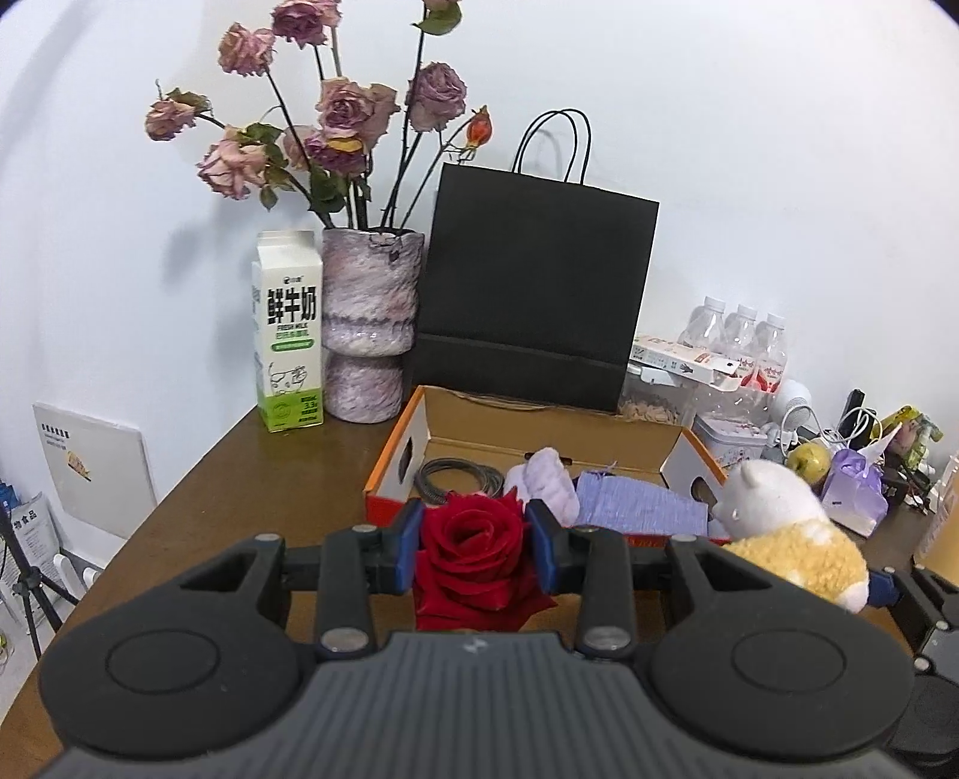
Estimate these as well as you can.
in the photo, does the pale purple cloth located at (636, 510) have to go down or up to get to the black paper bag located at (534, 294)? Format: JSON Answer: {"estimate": "up"}
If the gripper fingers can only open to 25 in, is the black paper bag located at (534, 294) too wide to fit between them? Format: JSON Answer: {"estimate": false}
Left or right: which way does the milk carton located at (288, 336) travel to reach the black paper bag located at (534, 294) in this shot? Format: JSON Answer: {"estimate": "right"}
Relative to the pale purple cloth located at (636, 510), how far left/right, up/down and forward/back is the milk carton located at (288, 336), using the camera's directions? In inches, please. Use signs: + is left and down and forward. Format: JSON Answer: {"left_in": 13.9, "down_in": -6.7, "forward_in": 4.1}
